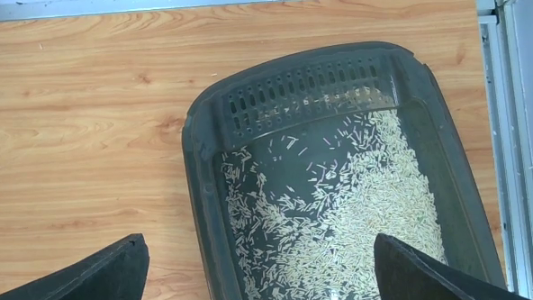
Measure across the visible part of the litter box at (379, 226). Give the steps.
Real size ≈ 25.5 cm
Edge pixels: (205, 270), (480, 201)
Size in pixels = √((480 − 205)² + (270 − 201)²) = 284 px
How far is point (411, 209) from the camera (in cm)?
42.0
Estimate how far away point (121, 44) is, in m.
0.473
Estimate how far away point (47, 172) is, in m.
0.458
